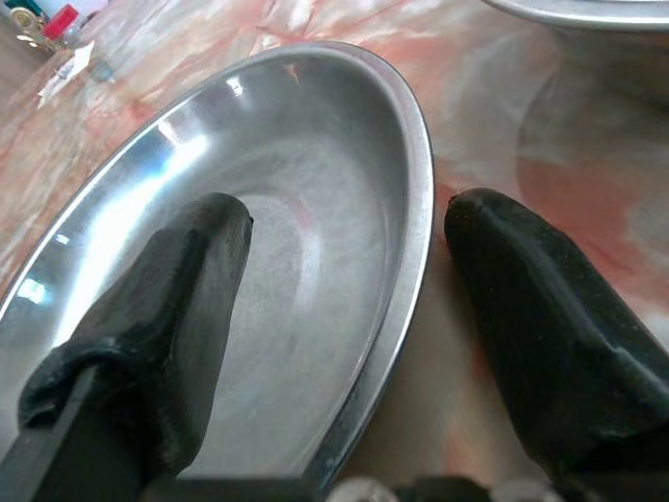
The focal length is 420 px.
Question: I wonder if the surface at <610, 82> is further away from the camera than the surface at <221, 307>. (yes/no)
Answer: yes

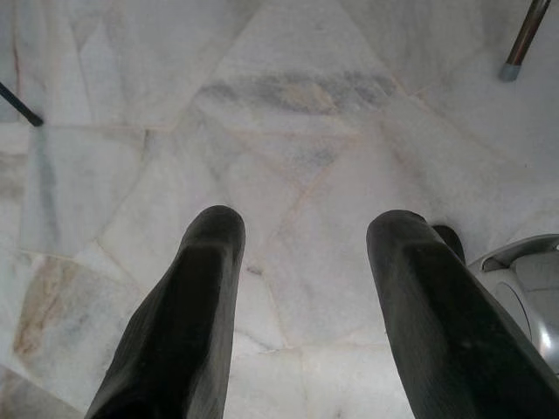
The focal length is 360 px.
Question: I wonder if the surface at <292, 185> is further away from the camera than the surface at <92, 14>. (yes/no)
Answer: no

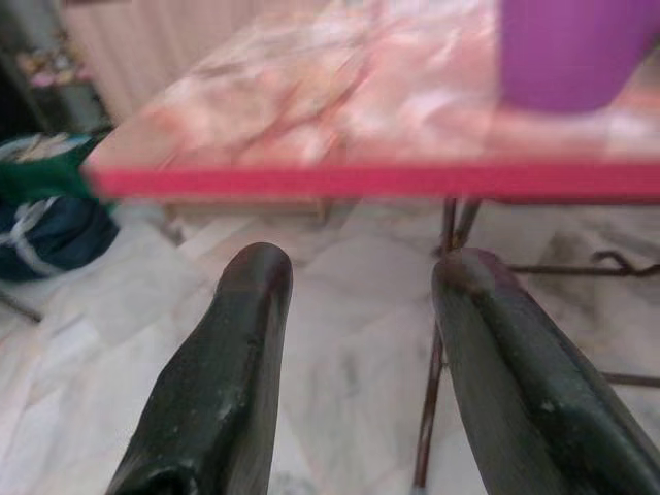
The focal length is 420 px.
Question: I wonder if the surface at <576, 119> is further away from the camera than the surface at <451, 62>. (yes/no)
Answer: no

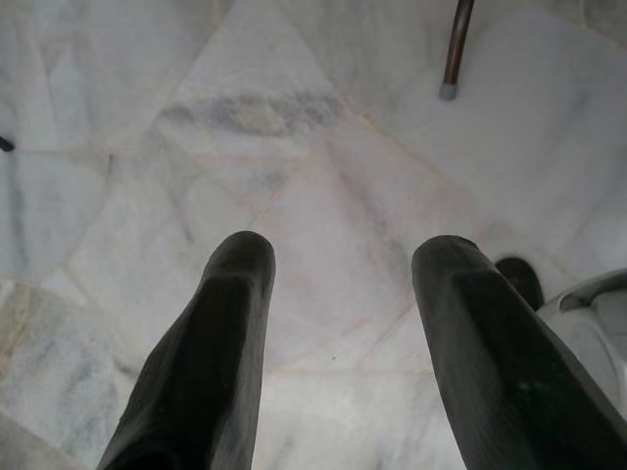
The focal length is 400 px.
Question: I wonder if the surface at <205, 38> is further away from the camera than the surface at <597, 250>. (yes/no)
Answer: yes

